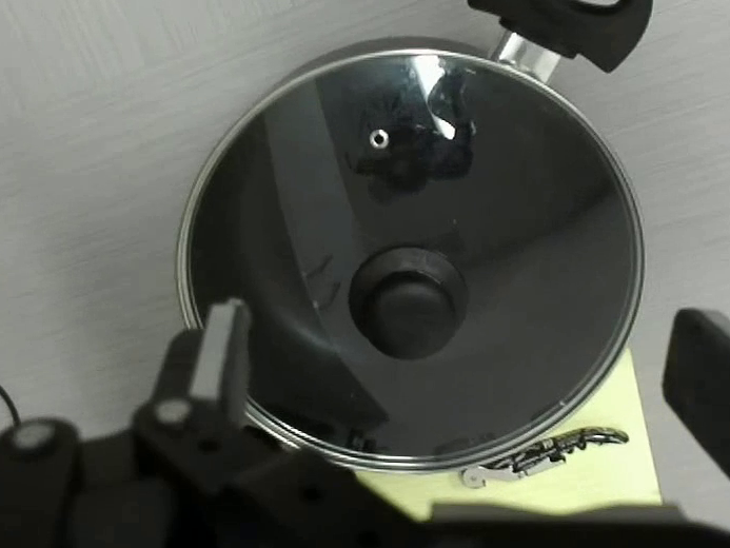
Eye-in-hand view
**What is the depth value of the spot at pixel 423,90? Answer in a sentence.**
It's 15.5 inches away.

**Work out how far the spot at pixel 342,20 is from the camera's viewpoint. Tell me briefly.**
18.8 inches from the camera.

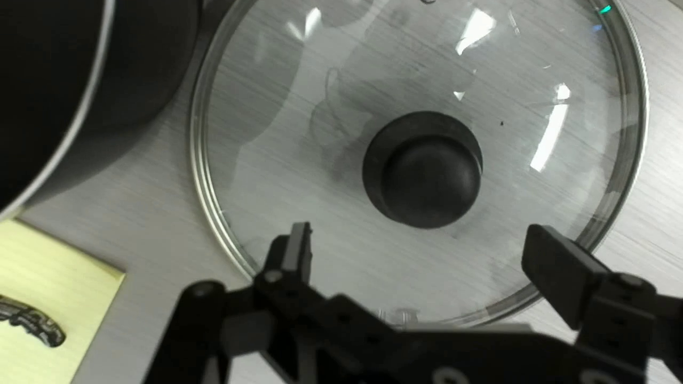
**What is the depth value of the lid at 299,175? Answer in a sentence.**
It's 9.6 inches away.

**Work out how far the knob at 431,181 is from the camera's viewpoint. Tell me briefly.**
6.9 inches from the camera.

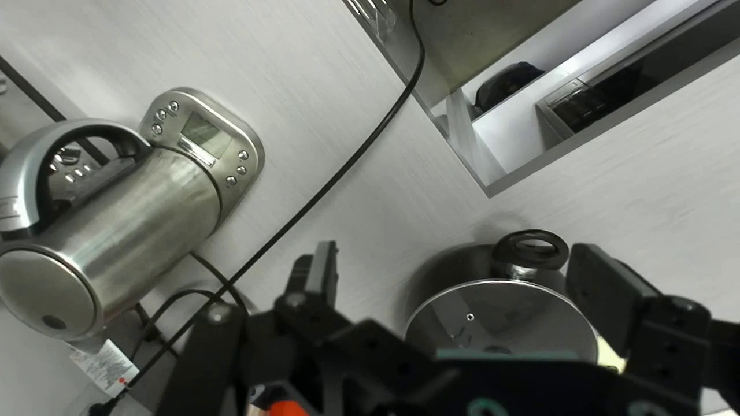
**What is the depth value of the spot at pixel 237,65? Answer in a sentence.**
It's 21.8 inches away.

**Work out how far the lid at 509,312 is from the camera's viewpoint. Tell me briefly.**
23.9 inches from the camera.

